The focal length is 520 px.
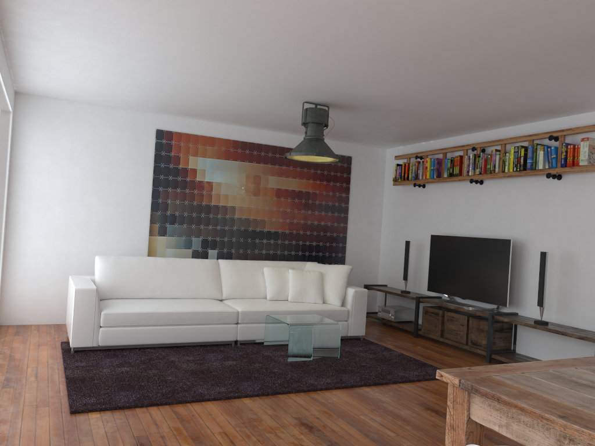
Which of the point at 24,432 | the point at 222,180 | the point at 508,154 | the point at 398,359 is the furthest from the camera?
the point at 222,180

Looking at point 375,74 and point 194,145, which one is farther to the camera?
point 194,145

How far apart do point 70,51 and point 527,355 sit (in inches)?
200

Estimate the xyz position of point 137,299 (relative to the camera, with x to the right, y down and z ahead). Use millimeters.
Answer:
(-1621, 780, 5219)

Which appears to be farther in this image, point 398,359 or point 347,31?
point 398,359

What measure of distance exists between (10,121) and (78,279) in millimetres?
1829

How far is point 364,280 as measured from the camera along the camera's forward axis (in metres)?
7.56

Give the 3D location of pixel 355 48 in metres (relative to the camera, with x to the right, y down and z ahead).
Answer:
(0.40, -1.20, 3.55)

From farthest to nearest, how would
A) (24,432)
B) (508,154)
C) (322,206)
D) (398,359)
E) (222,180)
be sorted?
1. (322,206)
2. (222,180)
3. (508,154)
4. (398,359)
5. (24,432)

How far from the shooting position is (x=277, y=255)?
692 centimetres

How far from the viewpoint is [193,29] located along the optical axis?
133 inches

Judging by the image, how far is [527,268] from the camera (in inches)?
210

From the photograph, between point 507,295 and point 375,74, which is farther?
point 507,295

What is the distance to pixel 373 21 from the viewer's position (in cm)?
307

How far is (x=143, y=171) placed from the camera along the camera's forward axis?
6.14 metres

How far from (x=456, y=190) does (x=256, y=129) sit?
267 centimetres

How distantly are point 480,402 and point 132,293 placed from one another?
4.11 metres

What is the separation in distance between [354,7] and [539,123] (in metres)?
3.26

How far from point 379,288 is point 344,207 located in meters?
1.25

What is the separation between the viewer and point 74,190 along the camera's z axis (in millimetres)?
5810

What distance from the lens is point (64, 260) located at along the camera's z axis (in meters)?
5.78

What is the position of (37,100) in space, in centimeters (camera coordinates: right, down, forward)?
(-284, -134, 563)

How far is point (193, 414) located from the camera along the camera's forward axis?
3321 mm
